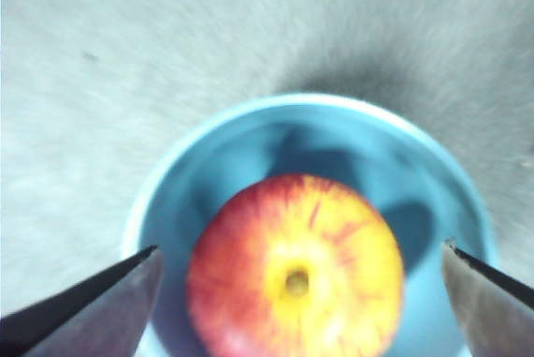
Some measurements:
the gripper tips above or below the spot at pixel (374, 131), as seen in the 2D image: below
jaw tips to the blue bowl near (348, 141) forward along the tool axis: 5 cm
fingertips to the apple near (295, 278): 1 cm
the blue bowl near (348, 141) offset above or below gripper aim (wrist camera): 2 cm up
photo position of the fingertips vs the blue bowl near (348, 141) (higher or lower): lower
